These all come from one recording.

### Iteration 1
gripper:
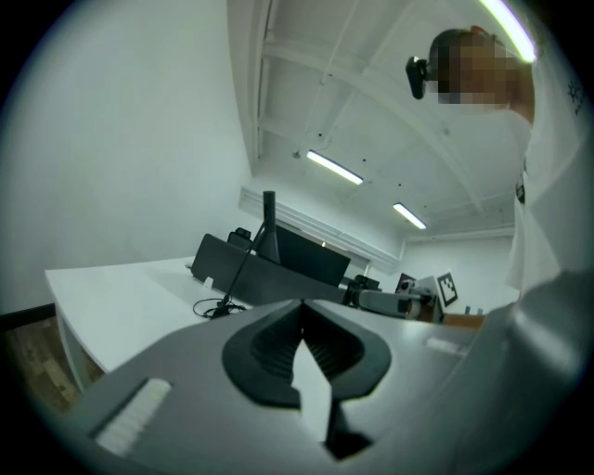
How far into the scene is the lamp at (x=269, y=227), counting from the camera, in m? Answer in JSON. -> {"result_m": 0.52}
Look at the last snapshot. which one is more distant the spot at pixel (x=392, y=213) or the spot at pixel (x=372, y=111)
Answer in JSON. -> {"result": "spot at pixel (x=392, y=213)"}

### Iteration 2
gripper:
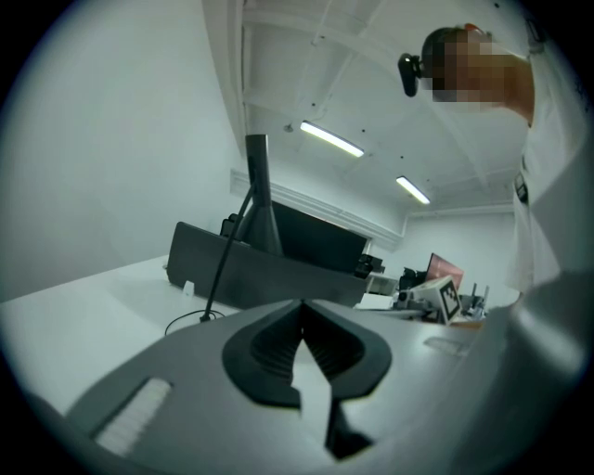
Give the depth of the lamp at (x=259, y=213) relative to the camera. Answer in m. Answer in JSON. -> {"result_m": 0.31}
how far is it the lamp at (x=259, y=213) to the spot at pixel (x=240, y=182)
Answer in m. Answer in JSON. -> {"result_m": 3.49}
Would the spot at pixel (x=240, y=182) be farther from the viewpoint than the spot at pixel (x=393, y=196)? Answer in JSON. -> {"result": false}

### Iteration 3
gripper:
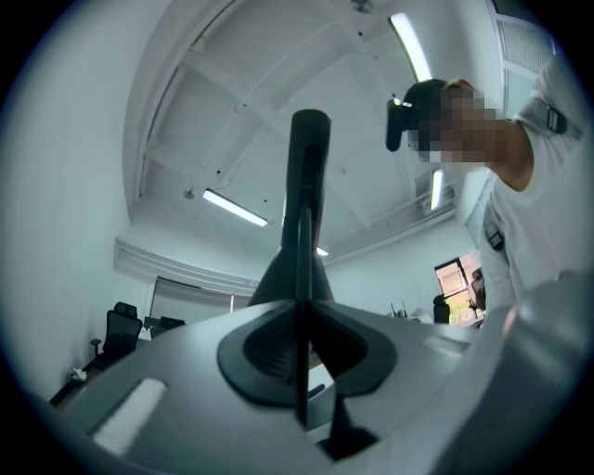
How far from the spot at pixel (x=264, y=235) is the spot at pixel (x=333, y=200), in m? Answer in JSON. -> {"result_m": 2.08}

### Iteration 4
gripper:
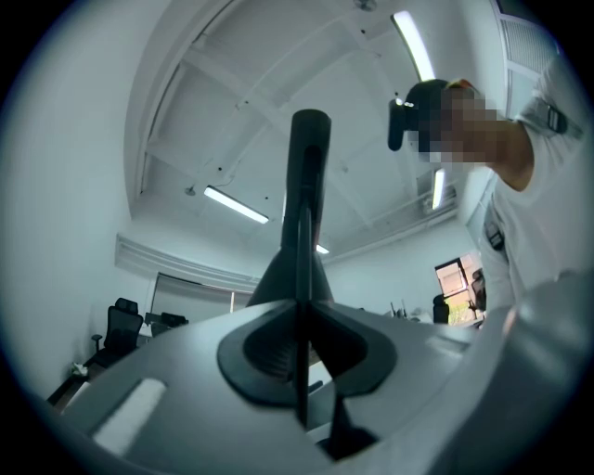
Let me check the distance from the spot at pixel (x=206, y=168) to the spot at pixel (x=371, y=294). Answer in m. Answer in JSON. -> {"result_m": 4.87}
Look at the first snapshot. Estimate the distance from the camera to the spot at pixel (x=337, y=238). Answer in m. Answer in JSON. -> {"result_m": 3.75}
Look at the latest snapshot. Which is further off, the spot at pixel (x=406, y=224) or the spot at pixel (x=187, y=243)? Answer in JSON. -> {"result": "spot at pixel (x=406, y=224)"}
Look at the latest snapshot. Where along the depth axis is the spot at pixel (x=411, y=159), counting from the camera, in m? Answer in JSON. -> {"result_m": 2.10}
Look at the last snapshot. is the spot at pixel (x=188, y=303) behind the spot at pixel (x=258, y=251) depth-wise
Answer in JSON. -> {"result": false}
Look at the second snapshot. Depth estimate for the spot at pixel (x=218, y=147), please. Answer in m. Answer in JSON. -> {"result_m": 1.85}
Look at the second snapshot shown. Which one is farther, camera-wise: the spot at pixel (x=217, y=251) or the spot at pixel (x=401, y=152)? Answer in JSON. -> {"result": "spot at pixel (x=401, y=152)"}
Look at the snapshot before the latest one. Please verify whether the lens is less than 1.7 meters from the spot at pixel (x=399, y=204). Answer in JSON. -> {"result": false}
